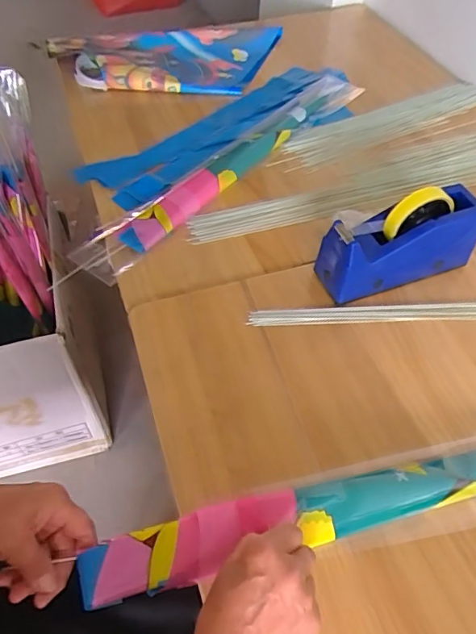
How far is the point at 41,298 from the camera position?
2.557ft

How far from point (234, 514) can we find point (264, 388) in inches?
6.46

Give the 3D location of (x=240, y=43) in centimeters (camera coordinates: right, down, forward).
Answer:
(0.6, -61.2, 107.9)

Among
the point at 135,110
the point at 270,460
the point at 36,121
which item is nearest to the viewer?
the point at 270,460

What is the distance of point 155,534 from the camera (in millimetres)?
409

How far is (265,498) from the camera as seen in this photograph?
0.434m

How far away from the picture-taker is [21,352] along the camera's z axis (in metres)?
0.712

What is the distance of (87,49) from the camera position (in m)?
1.028

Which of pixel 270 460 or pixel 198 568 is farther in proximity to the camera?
pixel 270 460

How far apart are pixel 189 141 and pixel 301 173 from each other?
205 millimetres

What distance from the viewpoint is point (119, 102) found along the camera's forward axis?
1.006m

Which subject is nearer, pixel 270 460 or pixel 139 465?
pixel 270 460

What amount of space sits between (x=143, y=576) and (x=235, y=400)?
0.207 meters

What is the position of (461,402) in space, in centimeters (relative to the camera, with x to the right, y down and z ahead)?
(25.4, 9.8, 55.1)

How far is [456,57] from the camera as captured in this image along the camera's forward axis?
5.146 feet

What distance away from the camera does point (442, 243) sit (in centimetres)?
60.4

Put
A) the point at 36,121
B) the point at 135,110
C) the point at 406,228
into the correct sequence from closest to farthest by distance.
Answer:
the point at 406,228 → the point at 135,110 → the point at 36,121

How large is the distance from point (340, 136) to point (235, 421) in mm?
588

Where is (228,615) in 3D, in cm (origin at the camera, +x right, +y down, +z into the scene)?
(-0.6, 20.6, 33.4)

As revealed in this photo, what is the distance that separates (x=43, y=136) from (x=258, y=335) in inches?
48.44

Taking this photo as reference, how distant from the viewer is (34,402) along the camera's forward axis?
0.829 metres

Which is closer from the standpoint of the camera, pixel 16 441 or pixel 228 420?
pixel 228 420

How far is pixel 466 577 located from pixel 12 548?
38.3 cm
